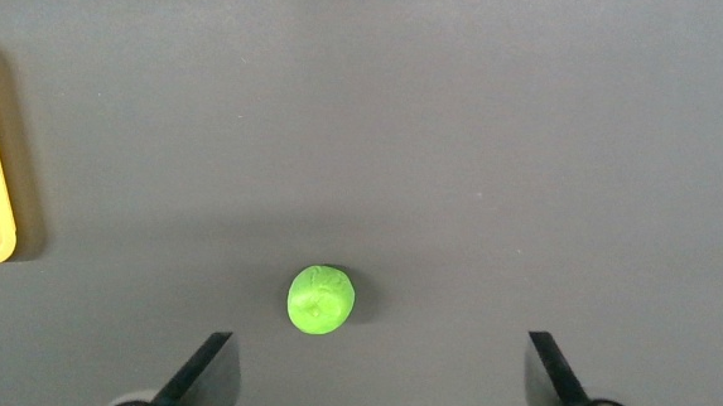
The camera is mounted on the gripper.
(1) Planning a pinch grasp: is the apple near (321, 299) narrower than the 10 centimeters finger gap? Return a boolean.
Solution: True
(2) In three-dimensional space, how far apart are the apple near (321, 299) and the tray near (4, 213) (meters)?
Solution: Roughly 0.384 meters.
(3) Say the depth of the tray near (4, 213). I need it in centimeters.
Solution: Roughly 56.2 centimeters.
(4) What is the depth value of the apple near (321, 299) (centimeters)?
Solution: Roughly 54.2 centimeters.
